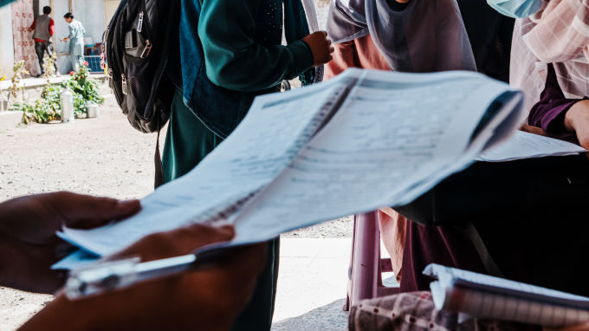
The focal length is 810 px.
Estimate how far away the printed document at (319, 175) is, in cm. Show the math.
Endpoints: (63, 232), (525, 110)
Real span ~ 45.9 cm
Apparent span = sqrt((525 - 63)**2 + (232 - 110)**2) = 478 px
Distance from the camera = focal length * real span / apparent span = 810 * 45.9 / 478 = 77.8 cm
